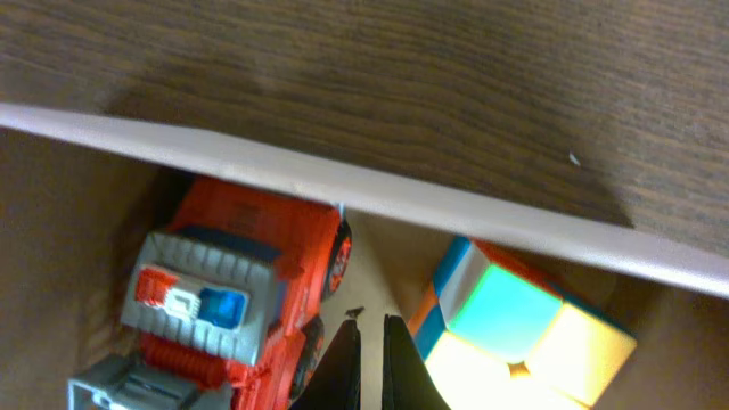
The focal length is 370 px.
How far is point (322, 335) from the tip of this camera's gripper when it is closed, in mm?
67

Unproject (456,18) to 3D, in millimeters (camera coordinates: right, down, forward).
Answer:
(38, -75, 148)

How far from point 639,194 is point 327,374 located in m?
0.15

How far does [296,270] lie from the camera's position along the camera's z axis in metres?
0.12

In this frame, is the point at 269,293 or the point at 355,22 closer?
the point at 269,293

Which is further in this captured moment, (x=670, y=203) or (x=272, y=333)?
(x=670, y=203)

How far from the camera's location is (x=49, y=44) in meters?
0.17

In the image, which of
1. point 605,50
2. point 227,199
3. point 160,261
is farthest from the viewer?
point 605,50

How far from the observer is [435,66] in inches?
5.96

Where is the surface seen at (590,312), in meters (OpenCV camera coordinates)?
(0.067, 0.032, 0.107)

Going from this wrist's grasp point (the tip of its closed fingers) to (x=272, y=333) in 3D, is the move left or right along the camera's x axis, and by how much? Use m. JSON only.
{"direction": "left", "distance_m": 0.026}

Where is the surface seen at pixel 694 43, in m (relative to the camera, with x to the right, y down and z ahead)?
(0.128, -0.061, 0.141)

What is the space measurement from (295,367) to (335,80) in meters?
0.12

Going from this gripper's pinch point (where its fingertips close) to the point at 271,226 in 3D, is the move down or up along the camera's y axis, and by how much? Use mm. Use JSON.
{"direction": "up", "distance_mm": 28}

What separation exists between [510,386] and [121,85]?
198mm

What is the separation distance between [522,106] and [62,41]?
0.21 meters

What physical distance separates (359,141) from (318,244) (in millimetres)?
53

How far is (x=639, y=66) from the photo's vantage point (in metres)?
0.14

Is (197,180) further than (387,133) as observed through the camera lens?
No

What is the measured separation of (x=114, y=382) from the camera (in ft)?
0.31

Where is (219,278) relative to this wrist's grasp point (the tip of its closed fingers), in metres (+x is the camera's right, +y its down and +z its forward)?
(-0.039, -0.014, 0.006)

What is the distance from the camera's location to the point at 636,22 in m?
0.14

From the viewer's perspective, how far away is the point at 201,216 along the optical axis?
118mm

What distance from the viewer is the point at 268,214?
4.77 inches

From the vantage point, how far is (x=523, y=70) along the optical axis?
14.8cm

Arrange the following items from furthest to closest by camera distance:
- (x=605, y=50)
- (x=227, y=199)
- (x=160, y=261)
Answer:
(x=605, y=50) > (x=227, y=199) > (x=160, y=261)

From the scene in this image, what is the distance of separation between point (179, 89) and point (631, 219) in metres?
0.20
